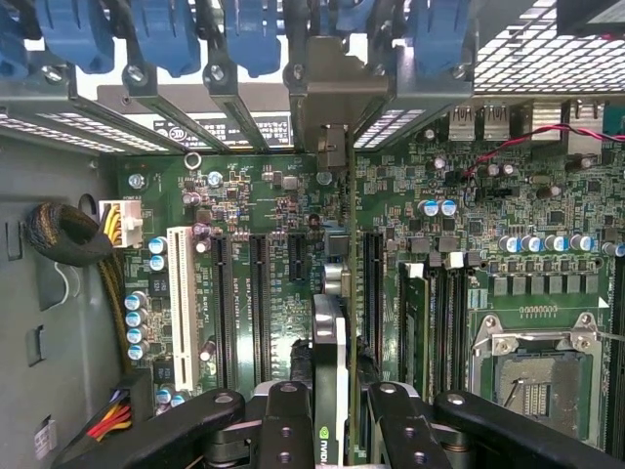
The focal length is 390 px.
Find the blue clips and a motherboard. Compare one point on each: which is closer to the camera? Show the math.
Blue clips: pixel (161, 33), depth ≈ 8.1 cm
Motherboard: pixel (547, 195), depth ≈ 20.8 cm
Comparison: 8.1 < 20.8
Closer to the camera: blue clips
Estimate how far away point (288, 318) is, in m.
0.213
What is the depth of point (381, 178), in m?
0.208
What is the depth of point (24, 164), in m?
0.146
